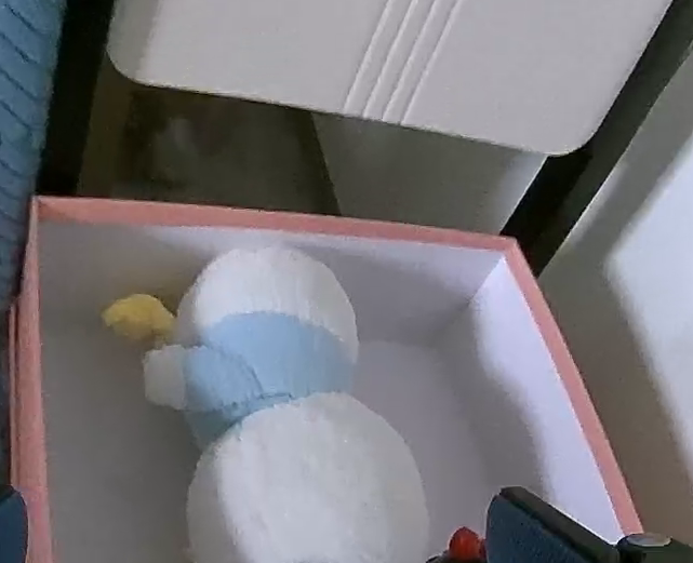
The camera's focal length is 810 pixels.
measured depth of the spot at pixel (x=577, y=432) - 49.3 centimetres
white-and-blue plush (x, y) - (x=297, y=440)
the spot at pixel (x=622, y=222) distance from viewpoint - 67.8 centimetres
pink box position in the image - (x=568, y=383)
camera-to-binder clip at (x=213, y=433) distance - binder clip not visible
